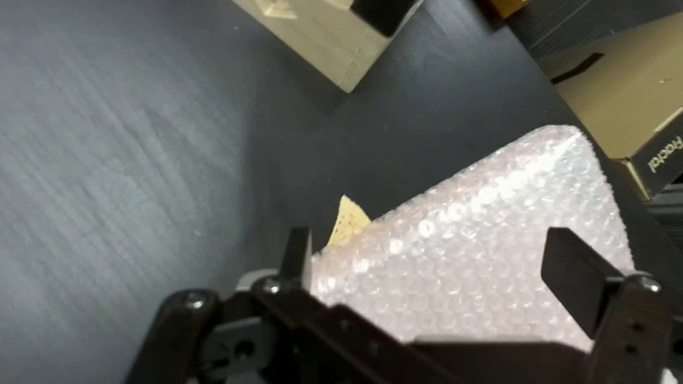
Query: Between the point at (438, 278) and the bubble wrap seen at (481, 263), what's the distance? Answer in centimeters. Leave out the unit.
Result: 3.2
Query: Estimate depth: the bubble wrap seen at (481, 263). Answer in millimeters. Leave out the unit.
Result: 291
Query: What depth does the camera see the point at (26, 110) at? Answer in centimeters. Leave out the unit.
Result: 25.7
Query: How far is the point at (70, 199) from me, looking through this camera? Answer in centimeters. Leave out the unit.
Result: 25.8
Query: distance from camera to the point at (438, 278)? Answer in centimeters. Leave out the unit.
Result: 28.6
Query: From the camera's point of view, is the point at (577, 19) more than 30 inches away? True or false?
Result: True.
